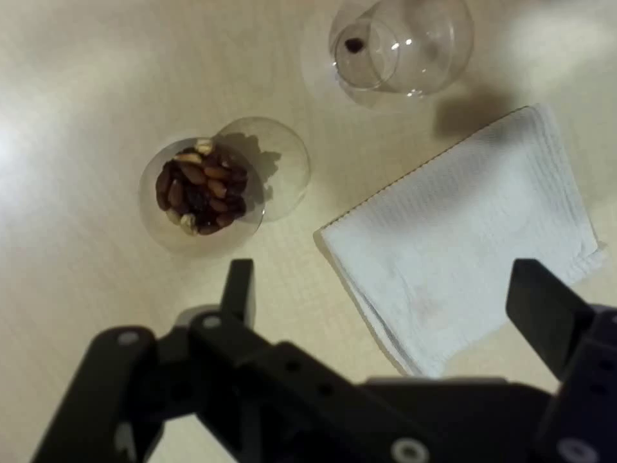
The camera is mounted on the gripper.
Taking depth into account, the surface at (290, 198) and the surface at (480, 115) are 18.2 cm apart.
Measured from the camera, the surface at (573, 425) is 7.5 cm away.
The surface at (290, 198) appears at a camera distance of 41.1 cm.
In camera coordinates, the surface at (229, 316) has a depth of 11.9 cm.
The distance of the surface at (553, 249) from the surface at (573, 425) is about 42.5 cm.
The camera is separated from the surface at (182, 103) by 37.9 cm.
